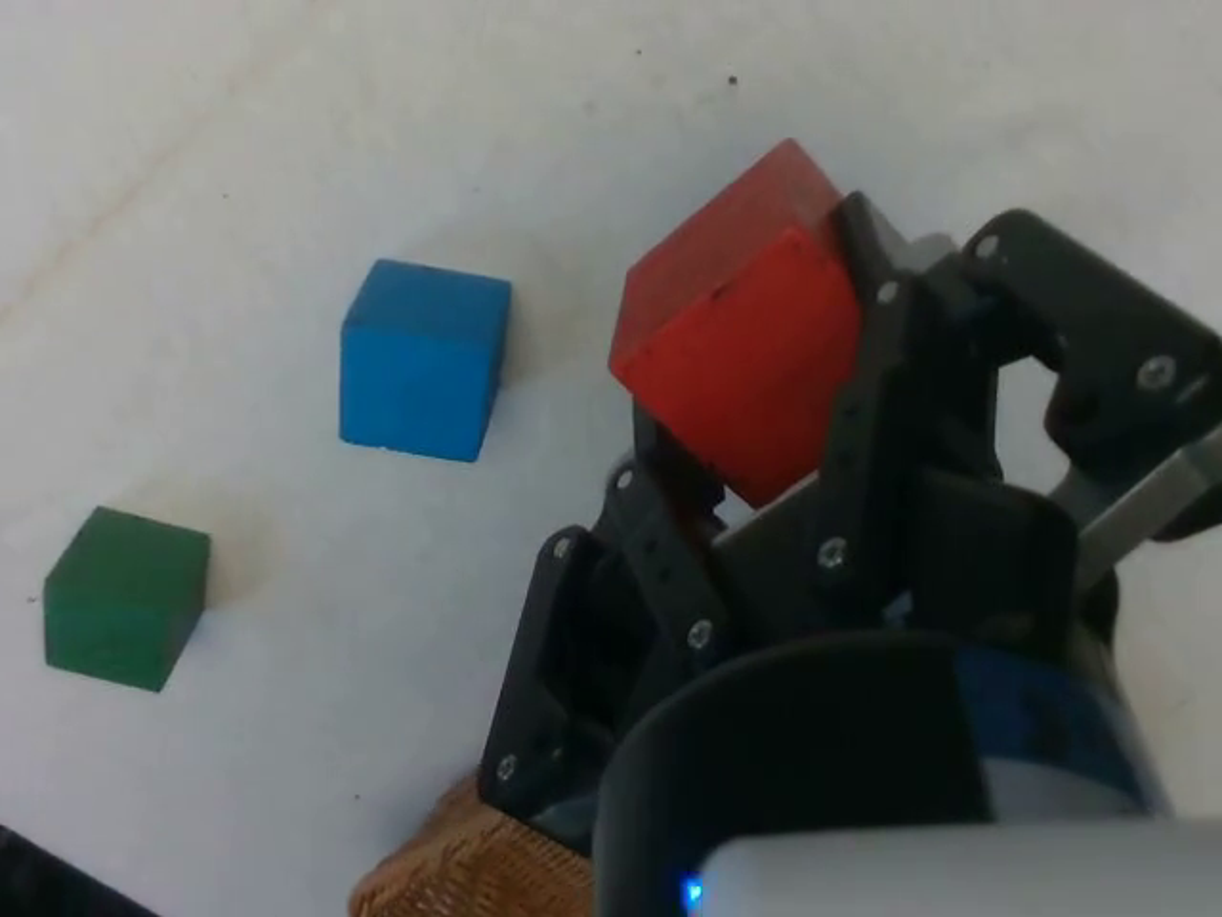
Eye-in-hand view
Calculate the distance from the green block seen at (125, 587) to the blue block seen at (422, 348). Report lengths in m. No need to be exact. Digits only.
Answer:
0.18
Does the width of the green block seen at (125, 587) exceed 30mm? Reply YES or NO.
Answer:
YES
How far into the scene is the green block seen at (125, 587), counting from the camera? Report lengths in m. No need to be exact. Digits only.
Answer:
0.47
